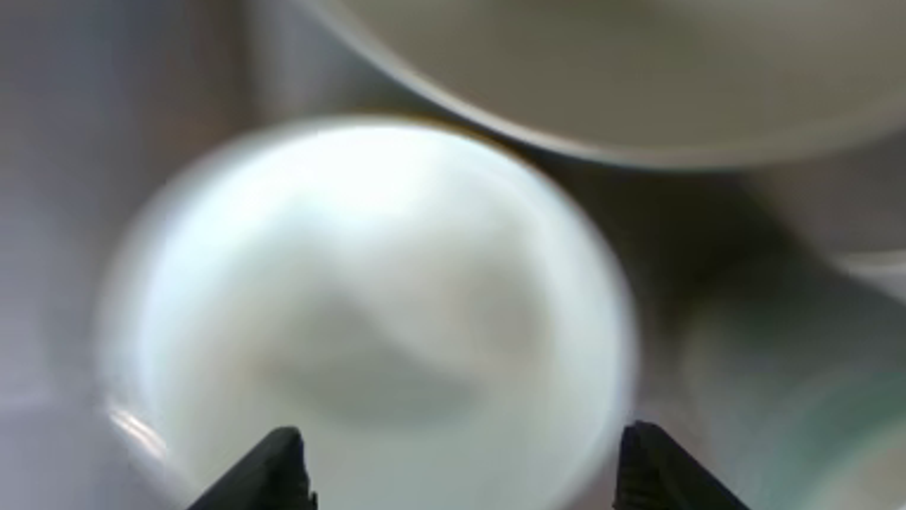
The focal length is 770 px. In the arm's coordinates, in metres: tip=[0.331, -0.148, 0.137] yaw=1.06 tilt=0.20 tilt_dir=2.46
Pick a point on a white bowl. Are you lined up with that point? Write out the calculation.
White bowl: at (366, 290)
Spot straight below the gripper: (452, 193)
Offset right in the picture ≈ -0.025 m
Offset up in the picture ≈ -0.030 m
Picture right, in the arm's axes = (cos(yaw), sin(yaw)) = (cos(1.06), sin(1.06)) = (0.489, 0.872)
Picture up, in the arm's axes = (-sin(yaw), cos(yaw)) = (-0.872, 0.489)
Move = offset right * picture right + offset up * picture up = -0.025 * (0.489, 0.872) + (-0.030) * (-0.872, 0.489) = (0.014, -0.036) m
Goal = tip + move = (0.331, -0.148) + (0.014, -0.036) = (0.345, -0.184) m
Length of the move = sqrt(0.014^2 + (-0.036)^2) = 0.039 m
Lined up (within 0.02 m)? 0.039 >= 0.02, so no
